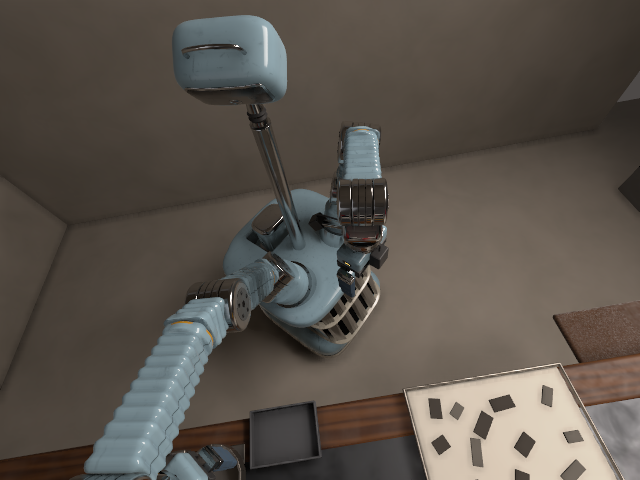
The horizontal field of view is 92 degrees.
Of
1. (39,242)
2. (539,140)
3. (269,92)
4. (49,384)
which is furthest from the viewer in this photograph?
(539,140)

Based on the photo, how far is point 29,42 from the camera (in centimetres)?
120.6

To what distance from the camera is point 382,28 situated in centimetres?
133.4

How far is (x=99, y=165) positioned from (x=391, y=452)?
76.44 inches

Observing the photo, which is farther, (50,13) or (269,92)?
(50,13)

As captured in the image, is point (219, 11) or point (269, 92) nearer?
point (269, 92)

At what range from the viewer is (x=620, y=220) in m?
1.62

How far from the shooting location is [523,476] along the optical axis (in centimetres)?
54.8

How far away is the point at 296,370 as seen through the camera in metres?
1.39

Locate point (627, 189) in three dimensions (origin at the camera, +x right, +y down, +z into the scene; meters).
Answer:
(1.659, -0.273, 1.664)

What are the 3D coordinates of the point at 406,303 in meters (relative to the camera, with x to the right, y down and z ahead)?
(0.422, 0.310, 1.504)

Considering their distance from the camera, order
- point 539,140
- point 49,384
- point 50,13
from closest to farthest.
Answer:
point 50,13 < point 49,384 < point 539,140

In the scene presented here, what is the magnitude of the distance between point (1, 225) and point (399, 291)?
83.30 inches

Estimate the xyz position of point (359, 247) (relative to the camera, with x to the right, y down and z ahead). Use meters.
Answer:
(0.064, 0.012, 0.500)

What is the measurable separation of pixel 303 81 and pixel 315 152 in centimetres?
43.5

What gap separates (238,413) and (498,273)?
1382 mm

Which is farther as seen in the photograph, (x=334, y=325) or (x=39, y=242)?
(x=39, y=242)

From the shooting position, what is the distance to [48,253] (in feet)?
6.17

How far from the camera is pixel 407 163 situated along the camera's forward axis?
6.627 feet

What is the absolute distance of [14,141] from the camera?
1530mm

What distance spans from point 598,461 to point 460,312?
0.92 m

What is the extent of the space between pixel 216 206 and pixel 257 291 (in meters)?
1.47

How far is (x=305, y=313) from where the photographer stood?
1.02 meters
